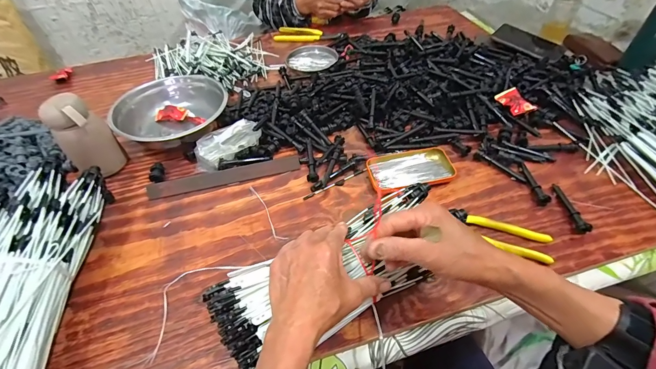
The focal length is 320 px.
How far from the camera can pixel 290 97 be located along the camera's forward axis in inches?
27.67

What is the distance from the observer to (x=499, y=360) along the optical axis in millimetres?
906

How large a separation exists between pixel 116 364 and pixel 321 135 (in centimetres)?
47.0

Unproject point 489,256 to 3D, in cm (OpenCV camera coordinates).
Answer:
(15.2, 6.8, 30.4)

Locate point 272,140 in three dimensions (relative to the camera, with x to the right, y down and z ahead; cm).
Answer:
(-10.8, -8.6, 62.7)

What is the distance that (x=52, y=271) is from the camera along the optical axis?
39.6 centimetres

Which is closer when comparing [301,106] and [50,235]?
[50,235]

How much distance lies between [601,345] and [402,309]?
198mm

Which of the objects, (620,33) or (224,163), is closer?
(224,163)

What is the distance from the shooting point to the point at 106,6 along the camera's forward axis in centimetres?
161.7

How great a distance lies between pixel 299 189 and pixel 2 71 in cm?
188.4

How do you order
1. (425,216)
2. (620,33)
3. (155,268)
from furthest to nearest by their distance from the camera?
1. (620,33)
2. (155,268)
3. (425,216)

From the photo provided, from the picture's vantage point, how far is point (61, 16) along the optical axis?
1601 mm

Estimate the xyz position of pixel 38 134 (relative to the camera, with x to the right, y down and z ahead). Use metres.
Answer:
(-0.618, -0.106, 0.687)

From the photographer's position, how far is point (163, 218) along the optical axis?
21.22 inches

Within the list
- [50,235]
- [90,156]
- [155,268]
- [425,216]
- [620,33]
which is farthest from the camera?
[620,33]

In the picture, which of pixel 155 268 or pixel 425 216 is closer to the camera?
pixel 425 216

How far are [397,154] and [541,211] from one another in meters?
0.250

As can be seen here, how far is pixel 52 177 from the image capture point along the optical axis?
0.451 m

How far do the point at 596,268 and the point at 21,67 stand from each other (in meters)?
2.252

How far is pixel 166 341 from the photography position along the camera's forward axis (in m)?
0.408

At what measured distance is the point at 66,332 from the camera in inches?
16.58

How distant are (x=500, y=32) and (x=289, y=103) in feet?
2.265
